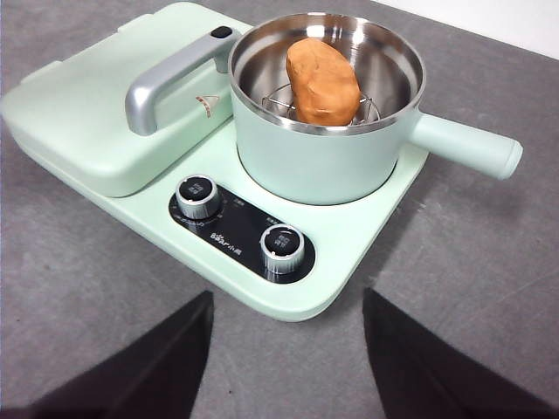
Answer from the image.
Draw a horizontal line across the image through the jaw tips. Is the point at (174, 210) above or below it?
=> above
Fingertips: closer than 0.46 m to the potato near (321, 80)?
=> yes
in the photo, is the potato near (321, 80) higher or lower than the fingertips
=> higher
